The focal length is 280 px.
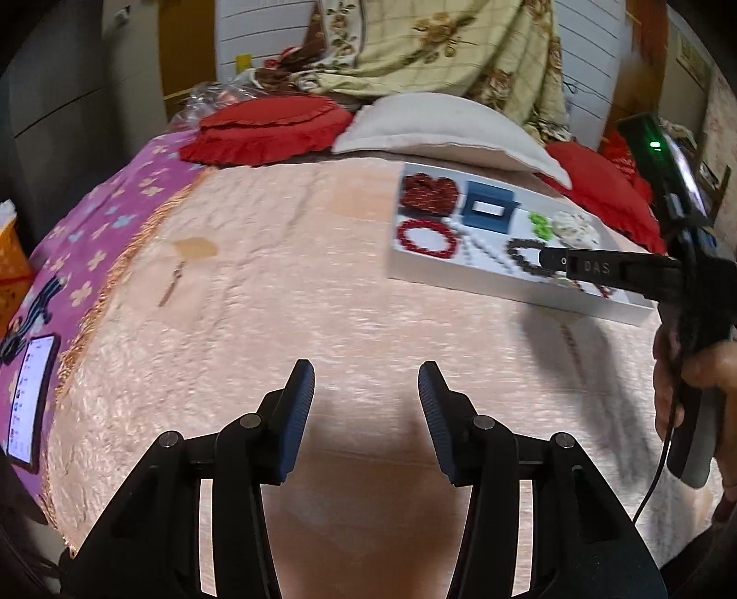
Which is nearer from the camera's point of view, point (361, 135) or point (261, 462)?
point (261, 462)

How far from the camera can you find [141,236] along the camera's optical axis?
0.284 m

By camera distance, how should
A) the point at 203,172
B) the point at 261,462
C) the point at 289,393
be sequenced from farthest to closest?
the point at 203,172
the point at 289,393
the point at 261,462

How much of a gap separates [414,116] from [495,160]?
158 mm

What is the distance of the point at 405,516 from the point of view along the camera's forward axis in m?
0.125

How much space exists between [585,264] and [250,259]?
10.60 inches

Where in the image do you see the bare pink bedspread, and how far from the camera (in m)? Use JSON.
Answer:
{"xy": [285, 276], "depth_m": 0.242}

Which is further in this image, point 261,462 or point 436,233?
point 436,233

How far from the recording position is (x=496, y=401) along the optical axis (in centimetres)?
17.5

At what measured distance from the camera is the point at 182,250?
0.264m

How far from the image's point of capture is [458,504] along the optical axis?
0.128 metres

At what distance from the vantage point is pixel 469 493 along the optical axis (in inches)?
5.22

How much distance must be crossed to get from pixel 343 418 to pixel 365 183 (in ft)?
1.025

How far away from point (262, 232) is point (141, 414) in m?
0.215

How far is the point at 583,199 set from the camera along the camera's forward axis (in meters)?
0.421

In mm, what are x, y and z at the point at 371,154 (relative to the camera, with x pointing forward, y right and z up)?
(446, 12, 255)

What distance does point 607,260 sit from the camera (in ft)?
0.354

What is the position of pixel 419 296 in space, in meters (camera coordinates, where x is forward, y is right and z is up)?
(0.236, 0.046, 0.004)
